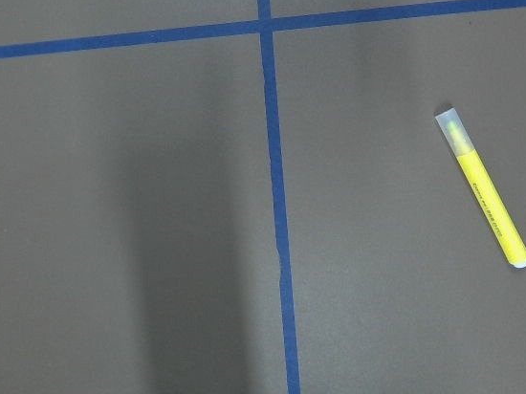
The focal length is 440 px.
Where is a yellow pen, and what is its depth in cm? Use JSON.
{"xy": [449, 123], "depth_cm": 34.5}
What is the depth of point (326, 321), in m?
0.361
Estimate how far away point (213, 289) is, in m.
0.366
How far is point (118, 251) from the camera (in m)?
0.369
